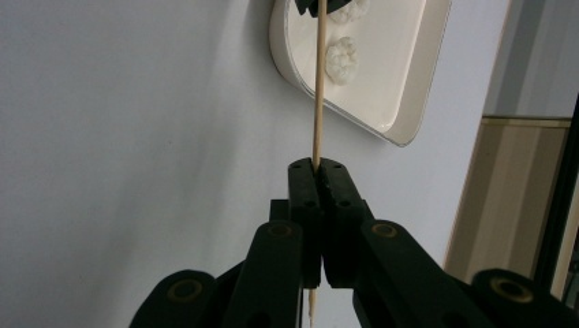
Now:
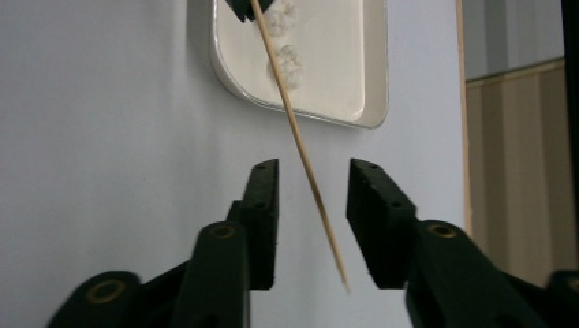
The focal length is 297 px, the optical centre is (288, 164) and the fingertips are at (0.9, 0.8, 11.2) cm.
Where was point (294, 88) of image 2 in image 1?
[341, 84]
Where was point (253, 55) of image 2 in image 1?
[312, 38]
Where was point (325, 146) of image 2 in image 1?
[350, 152]
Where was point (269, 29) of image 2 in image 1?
[334, 16]
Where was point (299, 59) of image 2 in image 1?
[356, 55]
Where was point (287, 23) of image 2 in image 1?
[354, 14]
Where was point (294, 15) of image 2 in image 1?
[363, 7]
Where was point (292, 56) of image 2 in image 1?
[350, 50]
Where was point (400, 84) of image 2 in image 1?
[431, 106]
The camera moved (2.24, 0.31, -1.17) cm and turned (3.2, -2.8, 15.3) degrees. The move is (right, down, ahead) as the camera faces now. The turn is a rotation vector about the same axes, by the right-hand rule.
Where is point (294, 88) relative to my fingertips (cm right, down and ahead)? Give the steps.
Same point in image 1: (341, 84)
Lens distortion: small
Without the rotation = (341, 84) rotated by (-3.2, 2.8, -15.3) degrees = (334, 88)
Shift in x = 334 − 294 = 40 px
Pixels from centre = 334 − 288 = 46 px
Depth = (focal length × move right − pixels from centre × move ahead) ÷ shift = (297 × 2.24 − 46 × (-1.17)) ÷ 40 = (665.28 − (-53.82)) ÷ 40 = 719.1 ÷ 40 = 18.0 cm
Right of the camera = (x − centre x) × depth ÷ focal length = (294 − 288) × 18.0 ÷ 297 = 0.4 cm
Down from the camera = (y − centre y) × depth ÷ focal length = (88 − 164) × 18.0 ÷ 297 = -4.6 cm
From the fingertips = (right, down, depth) − fingertips = (0.4, -4.6, 18.0) − (0.9, 0.8, 11.2) = (-0.5, -5.4, 6.8) cm
Would the fingertips close on that exact spot? no
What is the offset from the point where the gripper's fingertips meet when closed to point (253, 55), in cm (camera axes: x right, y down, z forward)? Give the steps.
Same point in image 1: (312, 38)
Lens distortion: small
Without the rotation = (312, 38) rotated by (-3.2, 2.8, -15.3) degrees = (294, 53)
Shift in x = 294 − 253 = 41 px
Pixels from centre = 294 − 288 = 6 px
Depth = (focal length × move right − pixels from centre × move ahead) ÷ shift = (297 × 2.24 − 6 × (-1.17)) ÷ 41 = (665.28 − (-7.02)) ÷ 41 = 672.3 ÷ 41 = 16.4 cm
Right of the camera = (x − centre x) × depth ÷ focal length = (253 − 288) × 16.4 ÷ 297 = -1.9 cm
Down from the camera = (y − centre y) × depth ÷ focal length = (55 − 164) × 16.4 ÷ 297 = -6.0 cm
From the fingertips = (right, down, depth) − fingertips = (-1.9, -6.0, 16.4) − (0.9, 0.8, 11.2) = (-2.8, -6.8, 5.2) cm
Would the fingertips close on that exact spot? no
